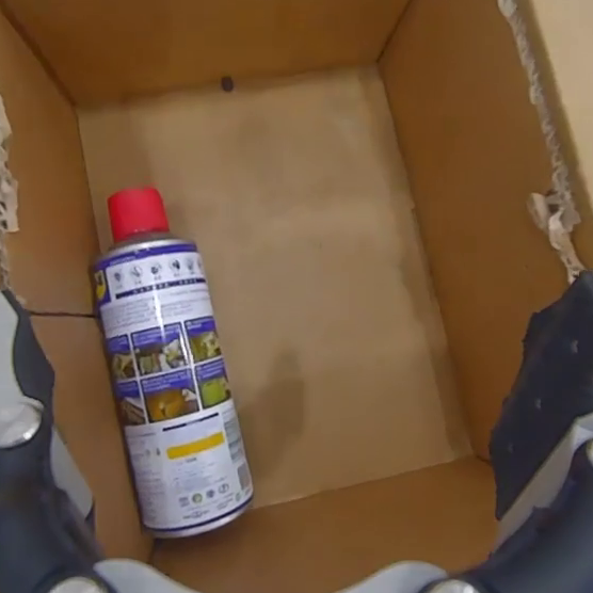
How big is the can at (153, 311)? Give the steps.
Real span ≈ 19.6 cm
Endpoints: (126, 189), (203, 533)
Apparent span = √((203 − 126)² + (533 − 189)²) = 353 px
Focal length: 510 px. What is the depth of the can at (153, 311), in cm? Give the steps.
Distance = focal length × real span ÷ apparent span = 510 × 19.6 ÷ 353 = 28.3 cm
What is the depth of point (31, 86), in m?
0.255
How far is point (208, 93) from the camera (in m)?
0.355
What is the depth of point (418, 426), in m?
0.350
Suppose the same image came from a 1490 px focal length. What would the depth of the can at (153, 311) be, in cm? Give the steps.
Distance = focal length × real span ÷ apparent span = 1490 × 19.6 ÷ 353 = 82.7 cm
